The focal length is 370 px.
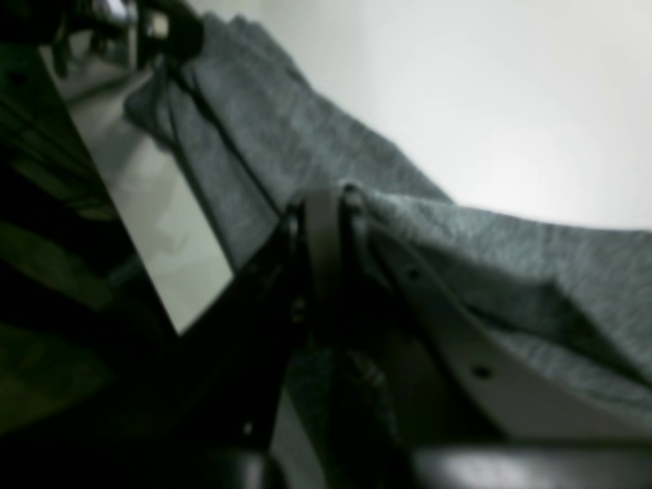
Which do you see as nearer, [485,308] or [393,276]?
[393,276]

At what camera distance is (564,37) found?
28.5 centimetres

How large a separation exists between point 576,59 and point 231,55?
272 mm

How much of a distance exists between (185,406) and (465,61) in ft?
1.05

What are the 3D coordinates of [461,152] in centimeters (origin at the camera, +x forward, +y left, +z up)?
(25.6, -9.4, 6.4)

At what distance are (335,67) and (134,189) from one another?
18.7 centimetres

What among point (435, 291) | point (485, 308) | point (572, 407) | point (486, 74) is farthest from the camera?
point (486, 74)

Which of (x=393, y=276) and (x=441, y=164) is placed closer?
(x=393, y=276)

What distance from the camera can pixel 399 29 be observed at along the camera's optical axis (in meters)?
0.32

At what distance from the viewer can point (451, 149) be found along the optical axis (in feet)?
0.85

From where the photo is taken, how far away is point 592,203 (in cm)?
22.6

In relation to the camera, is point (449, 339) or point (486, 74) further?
point (486, 74)

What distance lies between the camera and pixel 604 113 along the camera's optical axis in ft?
0.82

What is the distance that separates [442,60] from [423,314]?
0.29 meters

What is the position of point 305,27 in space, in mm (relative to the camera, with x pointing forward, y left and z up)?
(332, 17, 193)

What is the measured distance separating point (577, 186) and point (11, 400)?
1.42m

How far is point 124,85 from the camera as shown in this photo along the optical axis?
0.34m

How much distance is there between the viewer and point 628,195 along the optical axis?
224 millimetres

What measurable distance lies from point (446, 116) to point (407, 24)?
0.348 feet

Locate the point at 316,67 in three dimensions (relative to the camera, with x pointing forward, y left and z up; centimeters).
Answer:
(31.2, 0.8, 14.8)

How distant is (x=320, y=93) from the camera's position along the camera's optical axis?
29.5 centimetres

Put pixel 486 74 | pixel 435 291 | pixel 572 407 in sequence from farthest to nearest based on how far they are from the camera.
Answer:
pixel 486 74 → pixel 435 291 → pixel 572 407

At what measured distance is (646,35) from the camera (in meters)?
0.27
